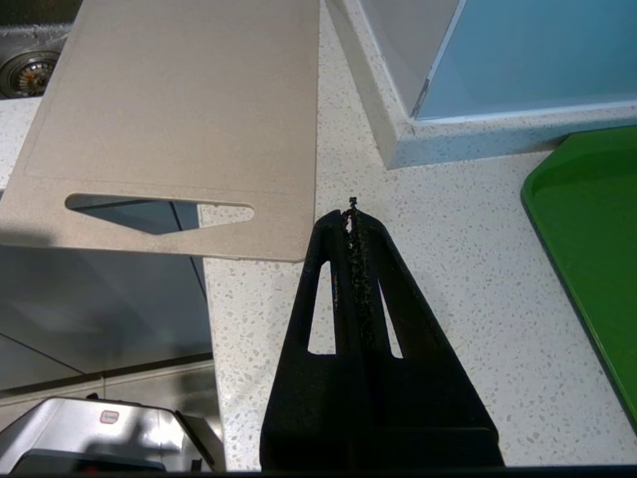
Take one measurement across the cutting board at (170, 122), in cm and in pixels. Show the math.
Real size ≈ 25.6 cm
Edge pixels: (36, 115), (315, 131)
Size in the image = √((315 - 36)² + (131 - 115)²) = 279 px
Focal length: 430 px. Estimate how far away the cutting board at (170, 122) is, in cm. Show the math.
Distance = focal length × real size / size in the image = 430 × 25.6 / 279 = 39.5 cm
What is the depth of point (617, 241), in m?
0.404
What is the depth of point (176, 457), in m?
0.768
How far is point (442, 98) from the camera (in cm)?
36.0
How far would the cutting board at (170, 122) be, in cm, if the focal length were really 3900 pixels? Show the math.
Distance = focal length × real size / size in the image = 3900 × 25.6 / 279 = 357.8 cm
